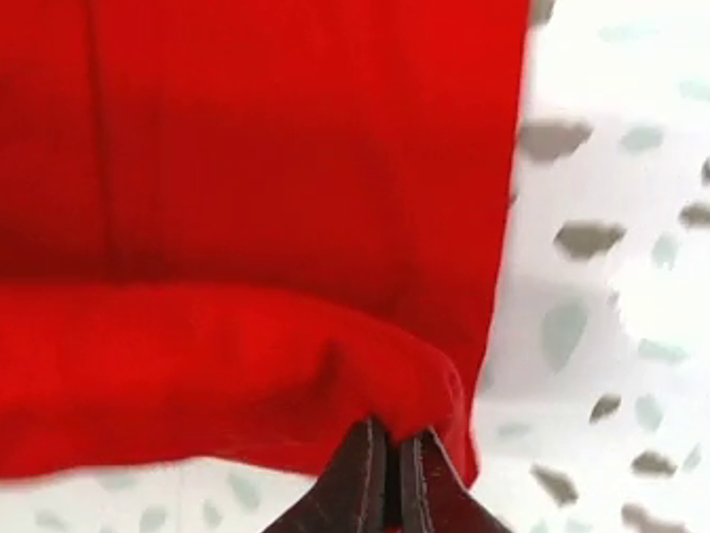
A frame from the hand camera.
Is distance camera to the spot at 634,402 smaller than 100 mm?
nope
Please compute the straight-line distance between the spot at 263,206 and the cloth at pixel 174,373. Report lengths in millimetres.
about 92 mm
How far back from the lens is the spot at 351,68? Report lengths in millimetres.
about 238 mm
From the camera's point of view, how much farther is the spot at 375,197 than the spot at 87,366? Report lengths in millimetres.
about 71 mm
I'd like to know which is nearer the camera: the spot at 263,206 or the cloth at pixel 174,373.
the cloth at pixel 174,373
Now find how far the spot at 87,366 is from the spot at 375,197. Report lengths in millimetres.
about 102 mm
